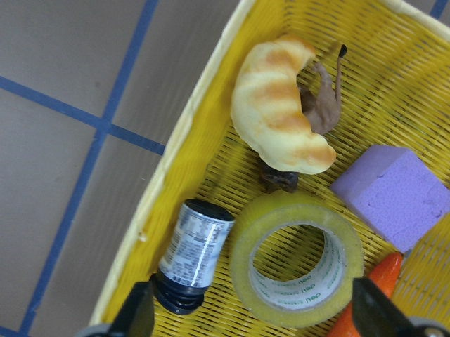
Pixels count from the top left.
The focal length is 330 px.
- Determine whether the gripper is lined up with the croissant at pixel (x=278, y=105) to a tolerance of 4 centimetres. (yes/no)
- No
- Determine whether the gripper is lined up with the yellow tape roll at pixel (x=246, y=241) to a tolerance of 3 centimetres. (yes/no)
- Yes
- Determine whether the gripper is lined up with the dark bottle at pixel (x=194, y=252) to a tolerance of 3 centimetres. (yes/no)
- No
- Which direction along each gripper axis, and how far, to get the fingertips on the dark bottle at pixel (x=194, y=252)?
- Left: 38 millimetres, then down: 22 millimetres, then forward: 104 millimetres
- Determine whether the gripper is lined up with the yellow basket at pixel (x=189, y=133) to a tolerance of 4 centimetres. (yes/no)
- No
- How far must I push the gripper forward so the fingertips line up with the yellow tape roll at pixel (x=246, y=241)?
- 106 millimetres
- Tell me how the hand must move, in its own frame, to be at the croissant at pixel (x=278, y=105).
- Right: 24 millimetres, then up: 94 millimetres, then forward: 79 millimetres
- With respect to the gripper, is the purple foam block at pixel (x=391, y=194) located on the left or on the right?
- Right
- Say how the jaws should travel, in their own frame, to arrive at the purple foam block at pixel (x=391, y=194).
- Right: 119 millimetres, then up: 26 millimetres, then forward: 104 millimetres
